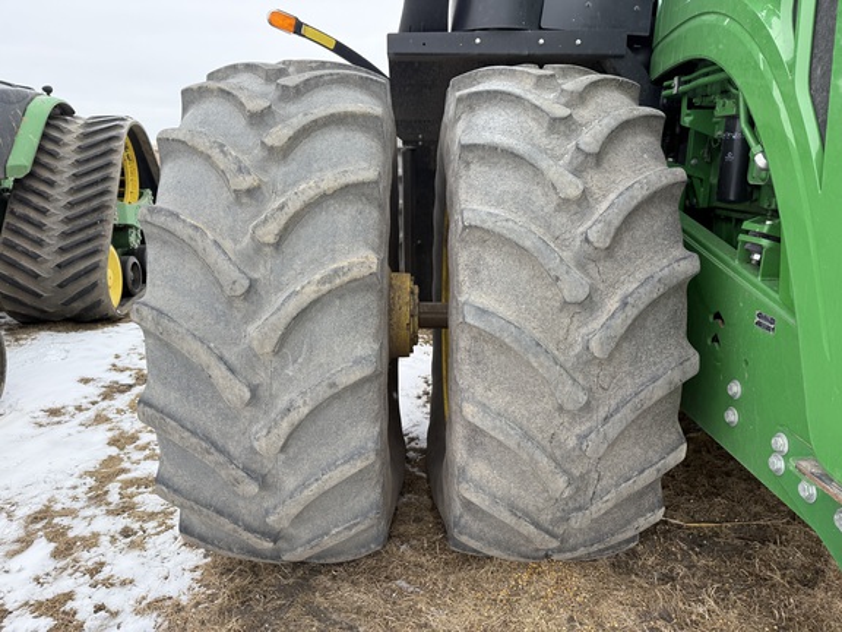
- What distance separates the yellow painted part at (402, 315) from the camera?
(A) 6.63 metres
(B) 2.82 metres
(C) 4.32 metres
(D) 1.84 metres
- C
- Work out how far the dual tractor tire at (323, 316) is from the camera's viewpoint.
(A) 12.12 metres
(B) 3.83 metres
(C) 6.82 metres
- B
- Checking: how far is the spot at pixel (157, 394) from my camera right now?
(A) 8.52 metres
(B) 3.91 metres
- B
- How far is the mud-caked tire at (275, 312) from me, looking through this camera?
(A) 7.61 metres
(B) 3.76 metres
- B
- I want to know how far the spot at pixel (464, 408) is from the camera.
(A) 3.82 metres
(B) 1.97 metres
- A
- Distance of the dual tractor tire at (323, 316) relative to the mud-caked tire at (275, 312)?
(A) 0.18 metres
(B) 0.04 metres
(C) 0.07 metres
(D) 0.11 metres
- A
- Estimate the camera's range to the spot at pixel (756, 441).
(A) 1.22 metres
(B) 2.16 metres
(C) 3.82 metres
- C
